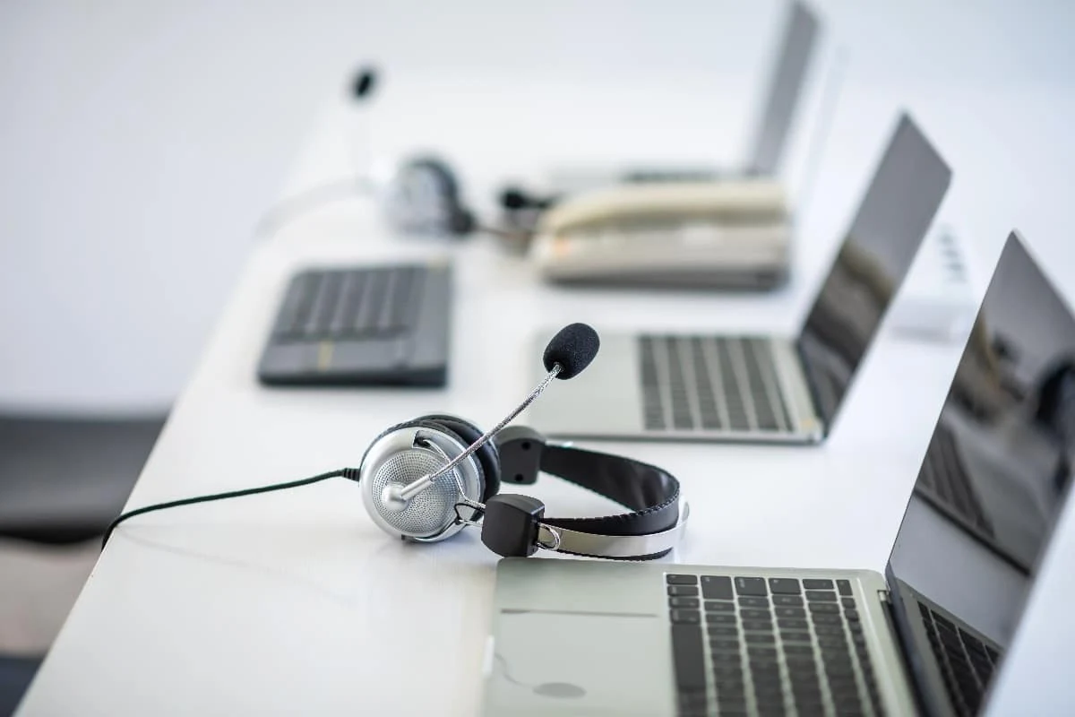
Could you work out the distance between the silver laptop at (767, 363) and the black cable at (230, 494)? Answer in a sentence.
I'd say 41.3 cm.

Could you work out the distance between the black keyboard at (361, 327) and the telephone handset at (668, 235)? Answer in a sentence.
I'd say 27.8 cm.

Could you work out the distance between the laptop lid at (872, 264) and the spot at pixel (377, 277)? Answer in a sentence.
I'd say 41.0 cm.

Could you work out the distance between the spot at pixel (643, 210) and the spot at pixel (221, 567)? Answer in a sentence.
I'd say 52.2 cm.

